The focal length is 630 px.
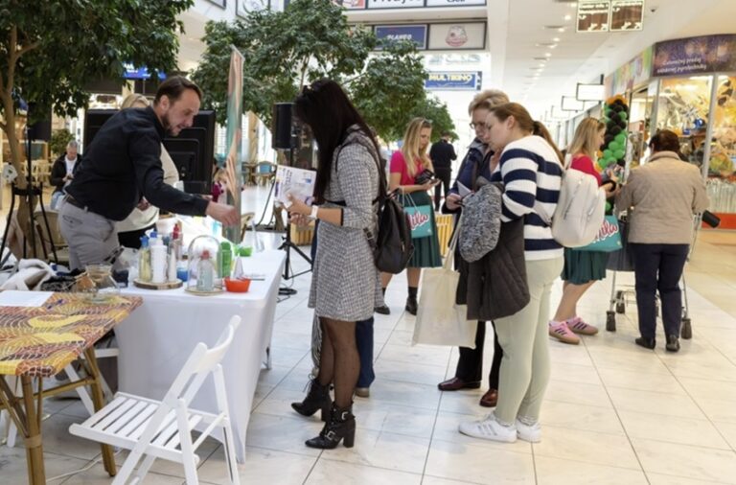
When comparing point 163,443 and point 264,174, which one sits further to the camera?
point 264,174

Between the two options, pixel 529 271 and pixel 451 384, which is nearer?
pixel 529 271

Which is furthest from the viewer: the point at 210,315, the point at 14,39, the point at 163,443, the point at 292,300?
the point at 292,300

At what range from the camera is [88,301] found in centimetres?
216

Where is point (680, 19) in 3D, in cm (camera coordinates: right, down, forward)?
(467, -333, 937)

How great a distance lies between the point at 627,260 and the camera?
4.52 metres

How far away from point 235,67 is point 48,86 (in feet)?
7.35

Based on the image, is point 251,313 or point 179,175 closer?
point 251,313

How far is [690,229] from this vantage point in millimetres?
4125

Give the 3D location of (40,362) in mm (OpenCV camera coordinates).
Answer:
(-810, 298, 1552)

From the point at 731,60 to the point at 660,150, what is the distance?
7.34m

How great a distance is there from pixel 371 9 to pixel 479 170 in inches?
428

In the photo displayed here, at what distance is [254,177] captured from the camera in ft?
64.0

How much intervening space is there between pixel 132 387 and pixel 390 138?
10.8m

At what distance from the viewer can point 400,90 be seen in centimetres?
828

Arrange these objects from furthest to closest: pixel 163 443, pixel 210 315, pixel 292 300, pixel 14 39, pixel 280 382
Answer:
pixel 292 300 → pixel 14 39 → pixel 280 382 → pixel 210 315 → pixel 163 443

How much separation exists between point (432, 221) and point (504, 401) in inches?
89.1

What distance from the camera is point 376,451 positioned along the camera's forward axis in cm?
266

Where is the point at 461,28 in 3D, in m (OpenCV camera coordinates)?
(1.96, -4.50, 13.19)

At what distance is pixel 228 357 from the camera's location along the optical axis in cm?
232

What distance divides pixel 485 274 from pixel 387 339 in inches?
71.9

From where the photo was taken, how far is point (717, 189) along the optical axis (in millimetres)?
10688

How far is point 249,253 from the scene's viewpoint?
321cm
